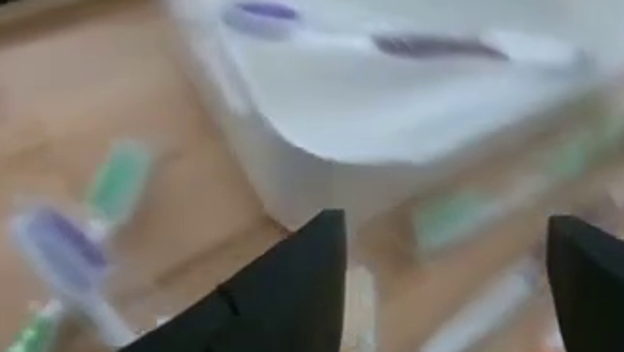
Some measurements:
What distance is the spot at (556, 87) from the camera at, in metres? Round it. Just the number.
0.21
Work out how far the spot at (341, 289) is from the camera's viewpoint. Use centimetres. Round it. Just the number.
10
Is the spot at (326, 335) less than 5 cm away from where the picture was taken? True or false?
false
